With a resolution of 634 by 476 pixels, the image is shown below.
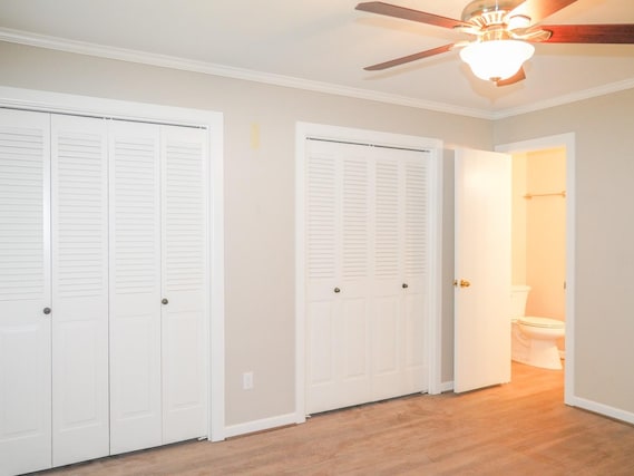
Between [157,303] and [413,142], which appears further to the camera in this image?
[413,142]

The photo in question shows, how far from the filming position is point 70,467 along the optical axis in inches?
111

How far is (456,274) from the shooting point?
4.07m

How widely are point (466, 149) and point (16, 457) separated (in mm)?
3801

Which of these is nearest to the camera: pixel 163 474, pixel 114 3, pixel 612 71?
pixel 114 3

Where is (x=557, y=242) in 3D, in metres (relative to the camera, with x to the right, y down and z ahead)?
(2.67, 0.05, 5.27)

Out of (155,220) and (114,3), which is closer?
(114,3)

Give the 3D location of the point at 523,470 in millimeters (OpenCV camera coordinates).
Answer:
(1203, 1359, 2775)

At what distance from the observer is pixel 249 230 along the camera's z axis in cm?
328

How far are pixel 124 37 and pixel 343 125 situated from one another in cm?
163

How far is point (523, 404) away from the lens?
386 centimetres

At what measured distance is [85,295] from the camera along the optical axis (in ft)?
9.39

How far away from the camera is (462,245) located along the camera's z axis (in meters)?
4.04

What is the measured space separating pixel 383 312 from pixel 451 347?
775 mm

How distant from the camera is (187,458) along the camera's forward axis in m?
2.92

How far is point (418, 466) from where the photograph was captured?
283 cm

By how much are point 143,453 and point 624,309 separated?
3471 millimetres

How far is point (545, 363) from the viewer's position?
4852mm

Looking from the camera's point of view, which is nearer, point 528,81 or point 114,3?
point 114,3

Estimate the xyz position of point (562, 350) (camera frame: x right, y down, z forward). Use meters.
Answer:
(2.71, 1.24, 5.25)

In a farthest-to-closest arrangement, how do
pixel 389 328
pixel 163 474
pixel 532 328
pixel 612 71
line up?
pixel 532 328
pixel 389 328
pixel 612 71
pixel 163 474

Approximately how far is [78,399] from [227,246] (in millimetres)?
1267

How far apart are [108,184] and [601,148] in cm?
354
